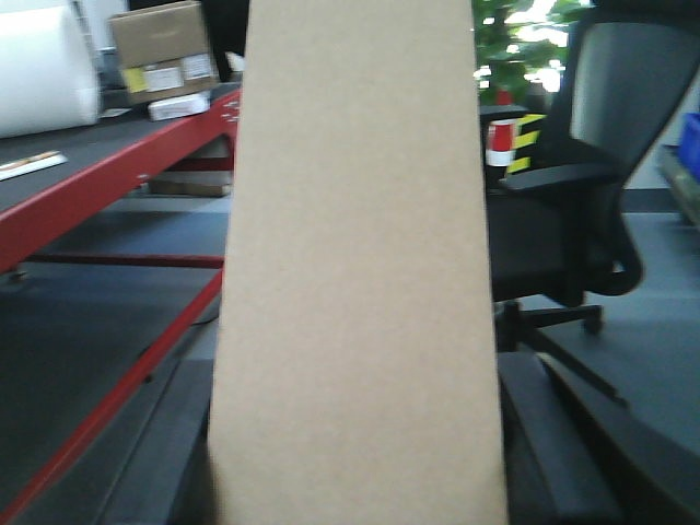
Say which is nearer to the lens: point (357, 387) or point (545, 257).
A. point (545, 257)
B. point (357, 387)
B. point (357, 387)
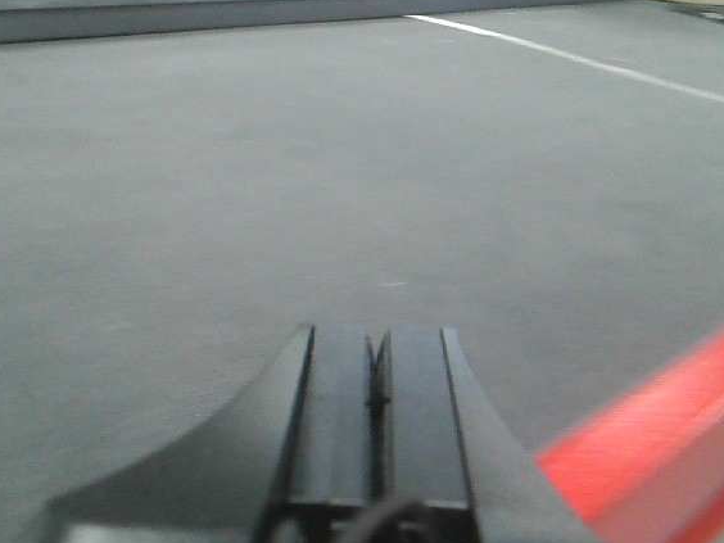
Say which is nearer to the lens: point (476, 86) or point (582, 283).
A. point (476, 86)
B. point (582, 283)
B. point (582, 283)
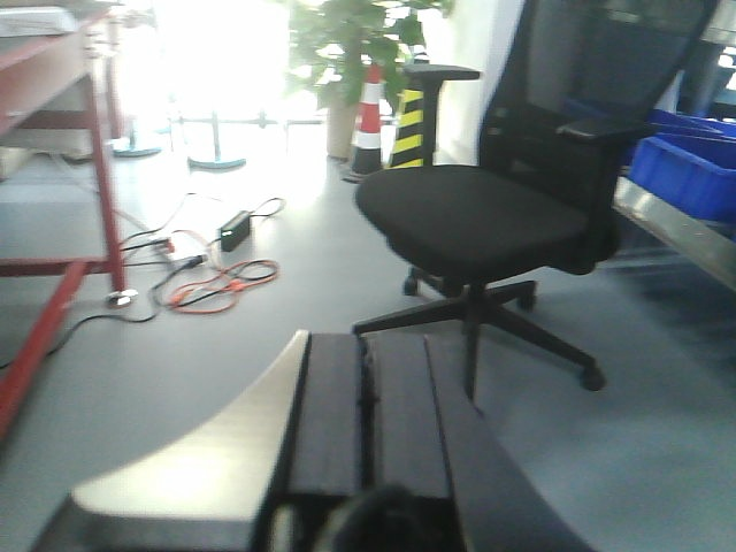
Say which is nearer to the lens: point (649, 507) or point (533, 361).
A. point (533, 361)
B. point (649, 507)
B. point (649, 507)
